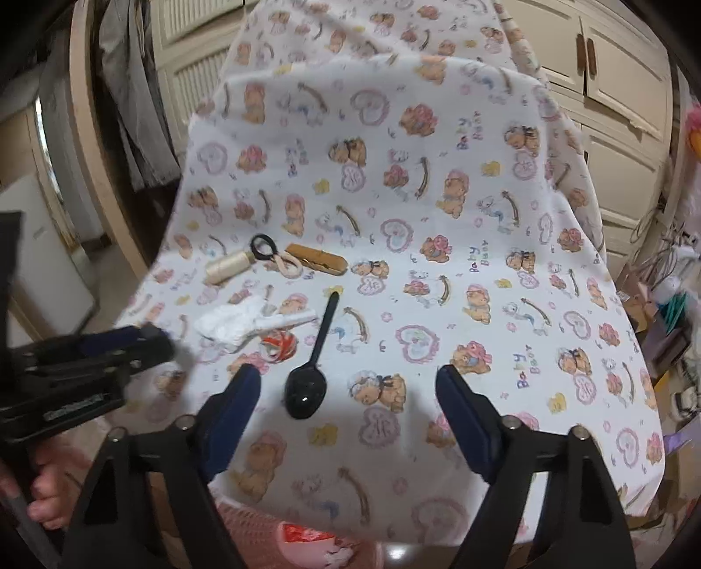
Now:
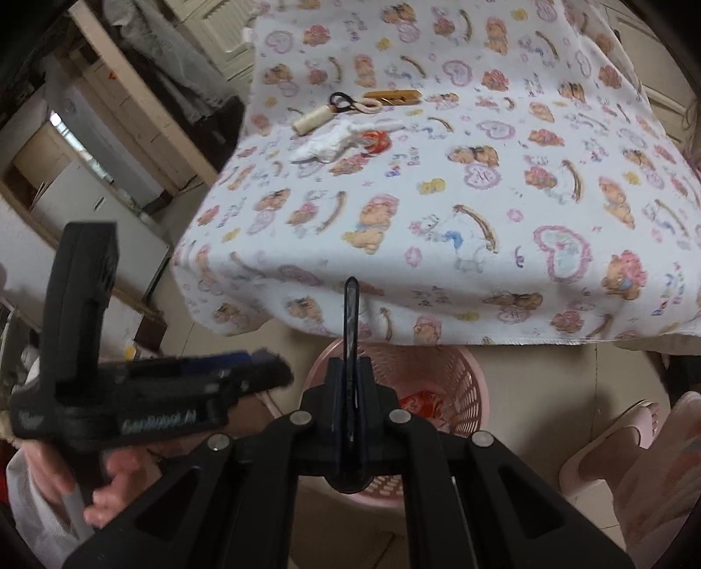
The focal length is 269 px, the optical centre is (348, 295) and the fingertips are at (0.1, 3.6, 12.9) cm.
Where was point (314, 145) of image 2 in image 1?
[217, 329]
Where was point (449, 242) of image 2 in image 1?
[326, 512]
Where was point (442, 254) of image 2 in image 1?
[318, 522]
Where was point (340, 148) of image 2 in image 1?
[242, 341]
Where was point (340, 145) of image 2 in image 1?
[242, 339]
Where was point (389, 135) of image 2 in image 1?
[296, 336]
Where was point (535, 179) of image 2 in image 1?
[438, 434]
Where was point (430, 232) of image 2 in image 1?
[310, 497]
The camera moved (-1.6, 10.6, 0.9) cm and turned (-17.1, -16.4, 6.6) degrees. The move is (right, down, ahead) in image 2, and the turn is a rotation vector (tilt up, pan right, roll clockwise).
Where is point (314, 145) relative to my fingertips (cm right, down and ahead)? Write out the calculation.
Match in image 1: (217, 329)
Lens distortion: too large to triangulate
Depth by eye ≈ 21.0 cm
Right of the camera ≈ -3.0 cm
Down from the camera ≈ -13.2 cm
From the fingertips = (right, down, depth) − fingertips = (-3.0, -13.2, 21.0) − (0.1, 3.6, 12.9) = (-3.1, -16.8, 8.1) cm
Between the fingers? no
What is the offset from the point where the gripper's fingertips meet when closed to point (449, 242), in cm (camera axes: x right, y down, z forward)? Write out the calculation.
Match in image 1: (326, 512)
Lens distortion: too large to triangulate
Depth by eye ≈ 12.8 cm
Right of the camera ≈ 5.1 cm
Down from the camera ≈ -2.7 cm
From the fingertips = (right, down, depth) − fingertips = (5.1, -2.7, 12.8) − (0.1, 3.6, 12.9) = (5.0, -6.3, -0.1) cm
Between the fingers? no
